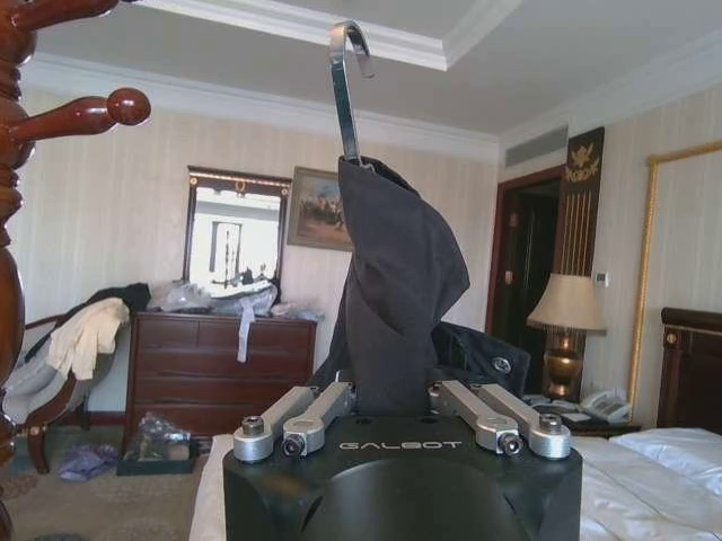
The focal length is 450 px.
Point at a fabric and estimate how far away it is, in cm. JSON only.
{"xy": [86, 335], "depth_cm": 242.1}
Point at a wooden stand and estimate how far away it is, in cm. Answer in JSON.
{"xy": [86, 115], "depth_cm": 36.3}
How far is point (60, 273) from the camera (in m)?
3.074
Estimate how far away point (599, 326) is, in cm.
247.5
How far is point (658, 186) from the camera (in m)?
2.366
